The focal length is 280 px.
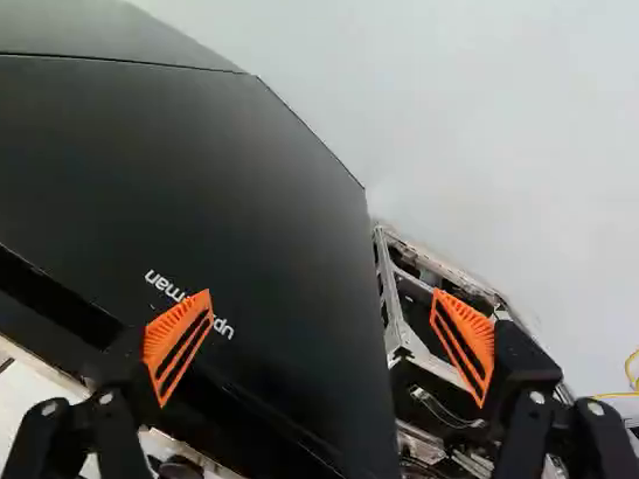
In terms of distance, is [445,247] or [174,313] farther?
[445,247]

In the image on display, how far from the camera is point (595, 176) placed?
79.4 cm

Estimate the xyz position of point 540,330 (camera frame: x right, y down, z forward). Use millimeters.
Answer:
(837, 343, 1057)

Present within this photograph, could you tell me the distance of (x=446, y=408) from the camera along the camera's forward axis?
539 millimetres

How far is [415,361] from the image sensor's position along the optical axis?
0.463 meters

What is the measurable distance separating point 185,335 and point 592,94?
105.3 centimetres

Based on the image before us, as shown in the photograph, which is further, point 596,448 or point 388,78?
point 388,78

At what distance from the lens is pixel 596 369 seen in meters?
1.106

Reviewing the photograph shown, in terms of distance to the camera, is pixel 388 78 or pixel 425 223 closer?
pixel 388 78

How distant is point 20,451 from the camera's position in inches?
3.36

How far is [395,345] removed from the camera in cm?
46.3

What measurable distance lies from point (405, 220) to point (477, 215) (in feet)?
0.721

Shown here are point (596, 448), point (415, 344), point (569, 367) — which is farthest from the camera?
point (569, 367)

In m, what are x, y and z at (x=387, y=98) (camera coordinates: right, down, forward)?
(0.187, -0.389, 0.764)

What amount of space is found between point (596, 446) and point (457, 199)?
0.878m

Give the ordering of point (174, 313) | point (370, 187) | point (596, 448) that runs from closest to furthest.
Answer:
point (596, 448), point (174, 313), point (370, 187)

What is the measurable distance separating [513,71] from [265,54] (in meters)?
0.650

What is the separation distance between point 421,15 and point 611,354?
4.526ft

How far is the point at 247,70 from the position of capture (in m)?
0.772

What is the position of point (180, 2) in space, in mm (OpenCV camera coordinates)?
(-366, -623, 711)

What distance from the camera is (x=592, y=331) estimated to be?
3.350ft

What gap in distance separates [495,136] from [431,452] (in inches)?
31.33

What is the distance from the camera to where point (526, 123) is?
753 millimetres
